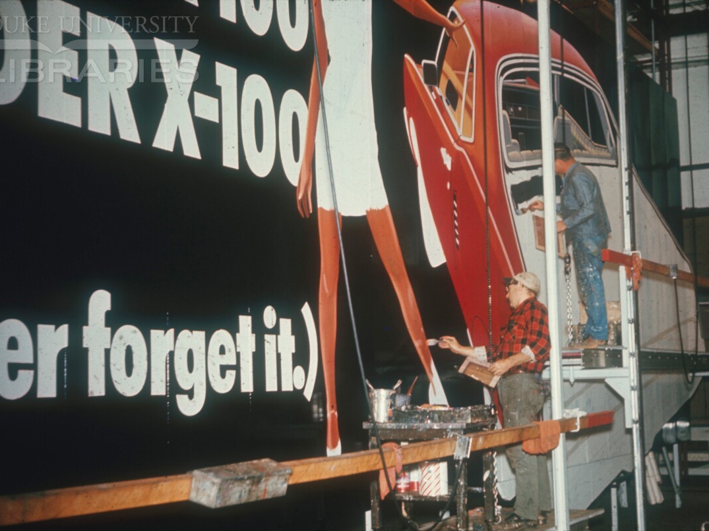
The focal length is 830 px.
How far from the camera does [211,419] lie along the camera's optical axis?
3977 millimetres

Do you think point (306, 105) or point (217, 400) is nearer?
point (217, 400)

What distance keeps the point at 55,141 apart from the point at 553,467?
12.1 feet

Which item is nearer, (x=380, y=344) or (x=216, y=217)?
(x=216, y=217)

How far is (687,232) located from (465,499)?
10306 millimetres

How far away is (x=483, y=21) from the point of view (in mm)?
7344

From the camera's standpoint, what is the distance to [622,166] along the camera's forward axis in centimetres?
627

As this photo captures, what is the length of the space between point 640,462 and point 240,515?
3101 millimetres

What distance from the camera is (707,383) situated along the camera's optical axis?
13623 millimetres

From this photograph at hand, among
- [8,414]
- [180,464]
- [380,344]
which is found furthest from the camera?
[380,344]

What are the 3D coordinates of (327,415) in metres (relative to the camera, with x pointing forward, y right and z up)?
(4.95, -0.16, -0.90)

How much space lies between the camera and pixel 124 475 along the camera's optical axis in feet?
11.3

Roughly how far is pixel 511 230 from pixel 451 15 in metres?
2.00

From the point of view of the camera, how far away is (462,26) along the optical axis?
704 cm

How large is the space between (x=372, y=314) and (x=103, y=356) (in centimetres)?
248

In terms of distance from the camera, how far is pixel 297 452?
467cm

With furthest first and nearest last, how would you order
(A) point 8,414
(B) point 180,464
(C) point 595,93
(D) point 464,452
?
1. (C) point 595,93
2. (D) point 464,452
3. (B) point 180,464
4. (A) point 8,414

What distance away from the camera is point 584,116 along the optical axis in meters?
9.11

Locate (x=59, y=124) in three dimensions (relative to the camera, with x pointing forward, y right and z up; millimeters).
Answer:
(3331, -1179, 566)

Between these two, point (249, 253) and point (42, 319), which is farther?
point (249, 253)

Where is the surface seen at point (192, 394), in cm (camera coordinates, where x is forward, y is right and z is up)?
(386, -75, -60)

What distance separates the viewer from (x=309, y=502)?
4.79 meters

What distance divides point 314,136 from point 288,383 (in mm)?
1507
